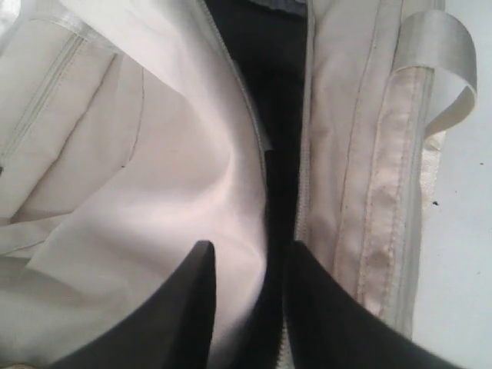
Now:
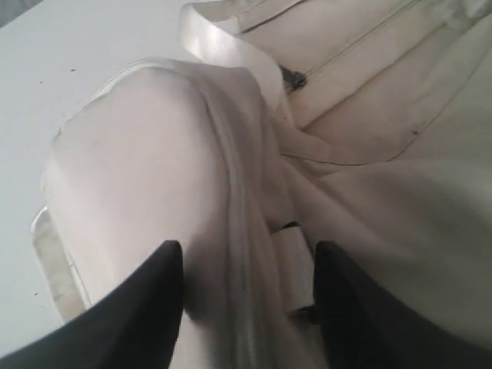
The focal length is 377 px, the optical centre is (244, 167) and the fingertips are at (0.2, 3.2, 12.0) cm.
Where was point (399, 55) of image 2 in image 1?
[87, 102]
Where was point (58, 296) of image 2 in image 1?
out of view
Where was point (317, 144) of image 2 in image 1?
[16, 232]
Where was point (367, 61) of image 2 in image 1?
[58, 120]
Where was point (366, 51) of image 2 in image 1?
[53, 110]
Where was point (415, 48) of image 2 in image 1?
[99, 88]
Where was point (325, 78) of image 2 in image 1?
[22, 155]
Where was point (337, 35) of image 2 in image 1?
[13, 109]
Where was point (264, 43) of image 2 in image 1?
out of view
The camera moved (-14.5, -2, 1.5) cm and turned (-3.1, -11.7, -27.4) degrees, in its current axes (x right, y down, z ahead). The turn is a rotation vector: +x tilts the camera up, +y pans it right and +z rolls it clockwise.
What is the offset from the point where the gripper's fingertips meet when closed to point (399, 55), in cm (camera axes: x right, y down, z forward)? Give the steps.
Same point in image 1: (87, 102)
Lens distortion: small
Corrected for the turn = (87, 102) rotated by (3.1, 11.7, 27.4) degrees = (216, 40)
Parallax in x = 216 - 399 = -183 px
Pixels from centre = 216 - 244 = -28 px
Depth = (focal length * move right - pixels from centre * move ahead) / parallax = (377 * (-14.5) - (-28) * 1.5) / (-183) = (-5466.5 - (-42)) / (-183) = -5424.5 / (-183) = 29.6 cm
Right of the camera: about 12.0 cm
Down from the camera: about -8.7 cm
From the fingertips = (right, down, depth) - fingertips = (12.0, -8.7, 29.6) - (0.2, 3.2, 12.0) = (11.8, -11.9, 17.6) cm
Between the fingers? no
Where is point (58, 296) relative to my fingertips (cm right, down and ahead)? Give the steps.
Same point in image 1: out of view, so can't triangulate
Estimated depth: about 30.4 cm
Right of the camera: about -14.8 cm
Down from the camera: about 10.2 cm
From the fingertips = (right, down, depth) - fingertips = (-14.8, 10.2, 30.4) - (0.2, 3.2, 12.0) = (-15.0, 7.0, 18.4) cm
Between the fingers? no
